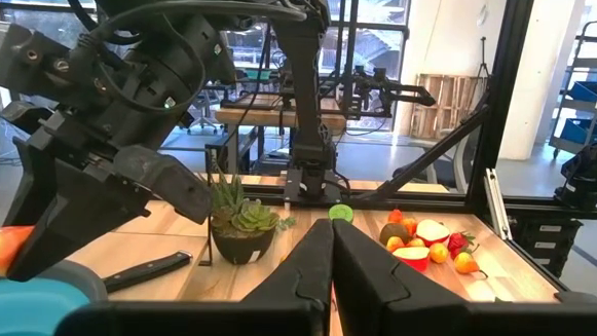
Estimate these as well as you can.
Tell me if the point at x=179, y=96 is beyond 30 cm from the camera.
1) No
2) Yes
1)
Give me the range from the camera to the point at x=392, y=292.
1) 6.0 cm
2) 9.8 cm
1)
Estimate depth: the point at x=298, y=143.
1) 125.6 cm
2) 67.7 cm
2)
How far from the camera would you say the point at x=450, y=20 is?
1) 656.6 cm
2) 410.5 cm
2)
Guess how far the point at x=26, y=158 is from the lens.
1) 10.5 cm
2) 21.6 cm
2)
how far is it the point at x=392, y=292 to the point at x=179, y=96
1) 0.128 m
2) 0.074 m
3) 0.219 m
3)
